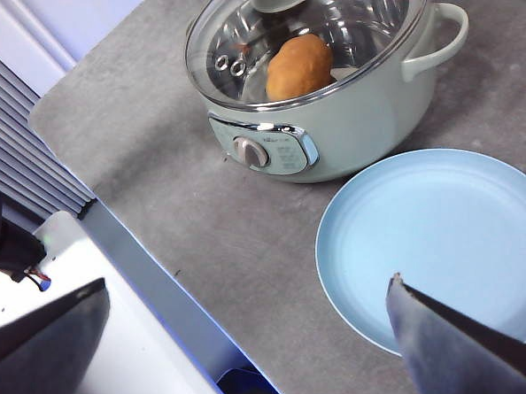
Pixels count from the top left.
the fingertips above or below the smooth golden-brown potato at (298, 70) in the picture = below
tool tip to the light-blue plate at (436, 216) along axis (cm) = 23
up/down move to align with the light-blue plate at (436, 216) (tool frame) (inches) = 3 down
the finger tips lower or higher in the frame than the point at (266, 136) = lower
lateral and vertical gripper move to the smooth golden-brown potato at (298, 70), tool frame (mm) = 49 right, 59 up
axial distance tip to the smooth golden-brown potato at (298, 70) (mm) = 304
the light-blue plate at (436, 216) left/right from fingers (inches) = 7 right
